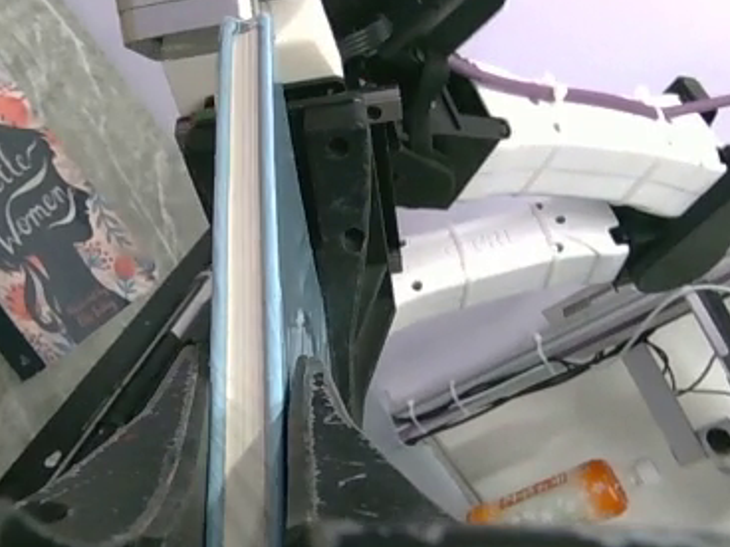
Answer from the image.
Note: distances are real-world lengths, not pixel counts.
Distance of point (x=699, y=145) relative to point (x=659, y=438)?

Approximately 20.7 inches

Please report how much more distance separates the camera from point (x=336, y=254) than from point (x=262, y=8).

Approximately 1.7 inches

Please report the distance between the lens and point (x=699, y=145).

Approximately 19.3 inches

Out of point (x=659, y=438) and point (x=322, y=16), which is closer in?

Point (x=322, y=16)

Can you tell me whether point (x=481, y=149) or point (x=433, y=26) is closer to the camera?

Point (x=433, y=26)

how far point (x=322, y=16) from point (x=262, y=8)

Approximately 1.2 inches

